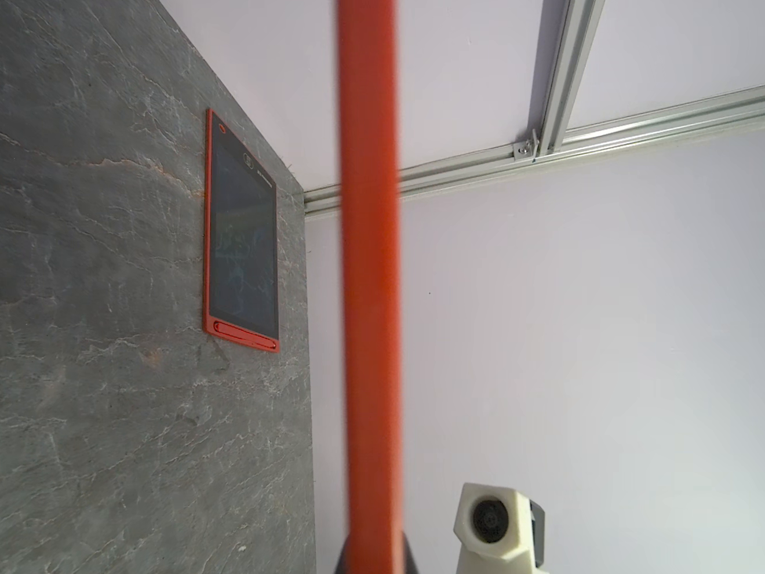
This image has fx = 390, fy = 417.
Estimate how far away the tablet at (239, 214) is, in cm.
42.4
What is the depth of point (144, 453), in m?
0.28
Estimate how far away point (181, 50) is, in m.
0.37
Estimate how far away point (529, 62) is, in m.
0.47
